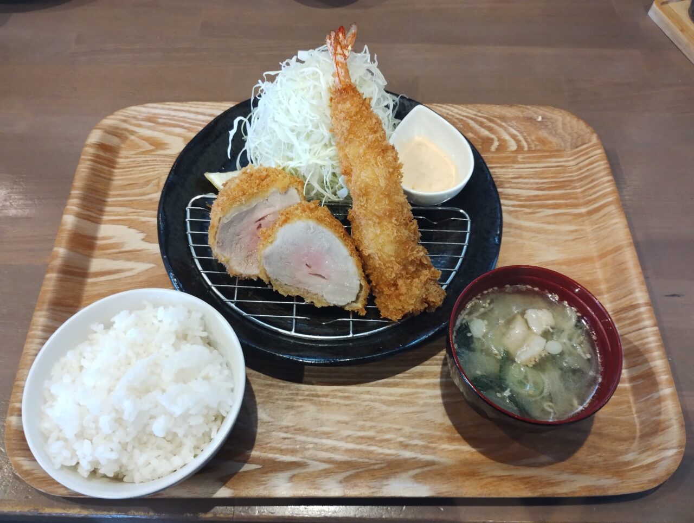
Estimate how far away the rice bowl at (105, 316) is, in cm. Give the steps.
Edges: (22, 395), (243, 395)
True size ≈ 14.5 cm
Apparent size = 243 - 22 = 221 px
Focal length ≈ 560 px
Depth = focal length * true size / apparent size = 560 * 14.5 / 221 = 36.7 cm
